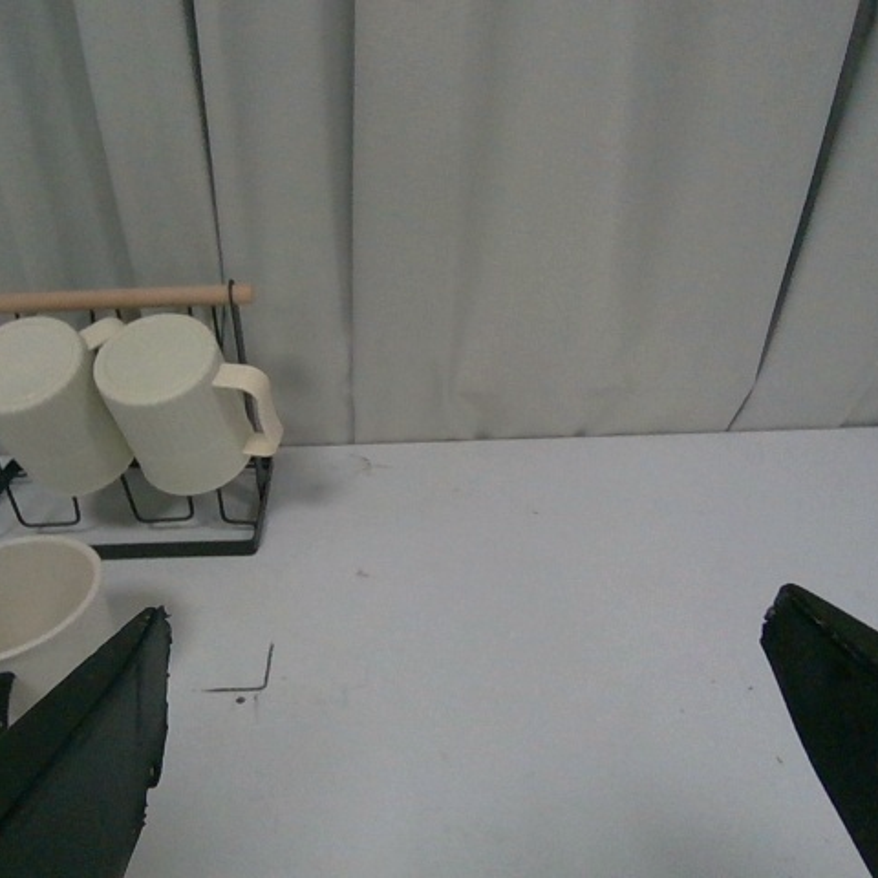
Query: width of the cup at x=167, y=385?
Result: ~0.082 m
